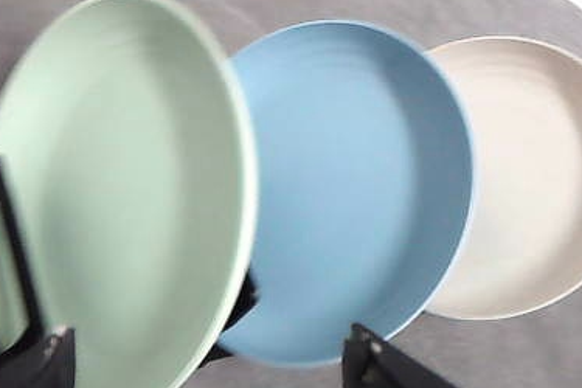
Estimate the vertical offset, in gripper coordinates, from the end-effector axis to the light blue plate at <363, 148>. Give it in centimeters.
Down by 3.6 cm.

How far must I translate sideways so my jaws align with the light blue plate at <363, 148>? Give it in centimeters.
Right by 8.5 cm.

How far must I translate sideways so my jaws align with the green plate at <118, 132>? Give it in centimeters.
Left by 4.7 cm.

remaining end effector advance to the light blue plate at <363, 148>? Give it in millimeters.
About 269 mm.

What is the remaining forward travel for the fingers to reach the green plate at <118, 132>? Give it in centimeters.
About 22.9 cm.

